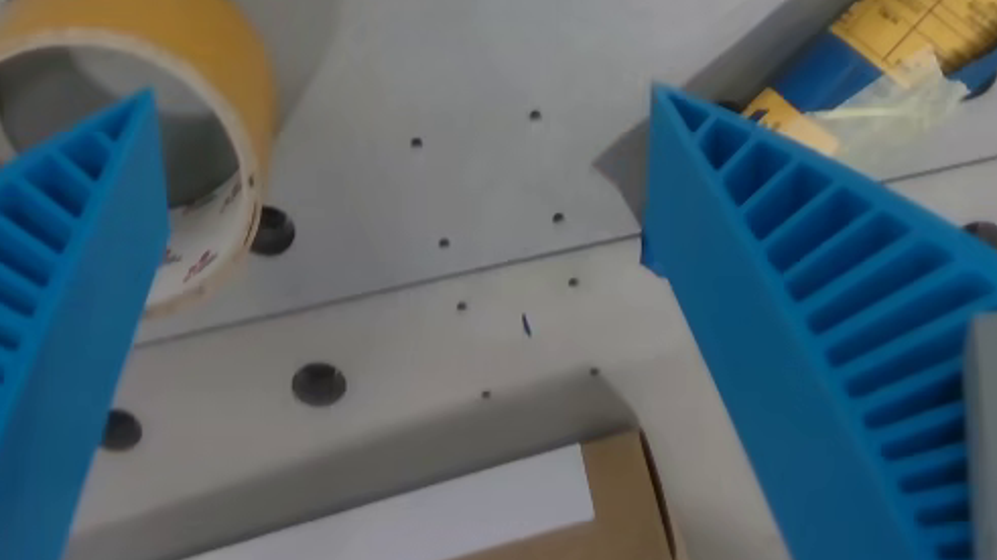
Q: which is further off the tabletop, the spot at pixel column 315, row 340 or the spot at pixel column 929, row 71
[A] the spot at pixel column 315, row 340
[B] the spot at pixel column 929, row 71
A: [B] the spot at pixel column 929, row 71
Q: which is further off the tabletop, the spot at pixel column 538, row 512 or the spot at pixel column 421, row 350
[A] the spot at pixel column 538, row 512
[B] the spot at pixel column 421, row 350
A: [A] the spot at pixel column 538, row 512
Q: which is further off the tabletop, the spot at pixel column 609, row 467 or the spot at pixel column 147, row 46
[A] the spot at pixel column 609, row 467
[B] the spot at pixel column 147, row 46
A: [B] the spot at pixel column 147, row 46
